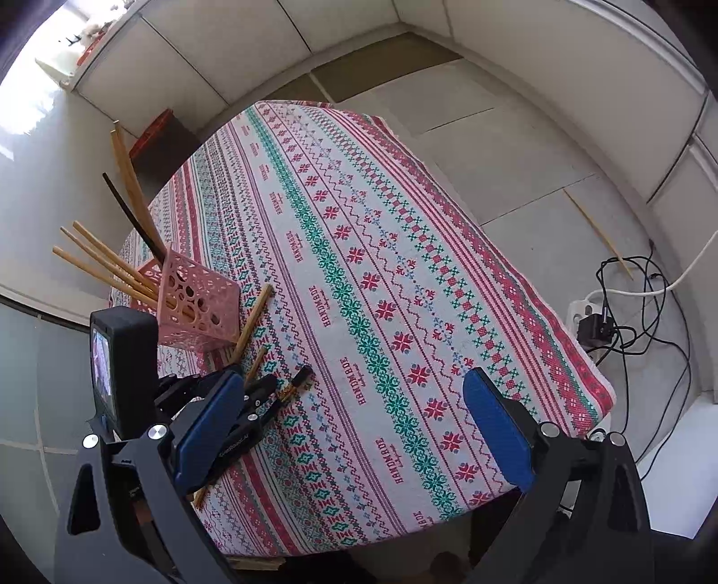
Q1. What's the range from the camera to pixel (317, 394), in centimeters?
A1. 21.9

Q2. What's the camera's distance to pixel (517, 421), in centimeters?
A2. 7.1

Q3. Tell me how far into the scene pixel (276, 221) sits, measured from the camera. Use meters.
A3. 0.289

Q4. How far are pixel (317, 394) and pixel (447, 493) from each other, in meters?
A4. 0.133

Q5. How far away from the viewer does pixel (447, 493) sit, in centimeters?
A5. 16.0

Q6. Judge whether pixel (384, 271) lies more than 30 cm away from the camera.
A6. no

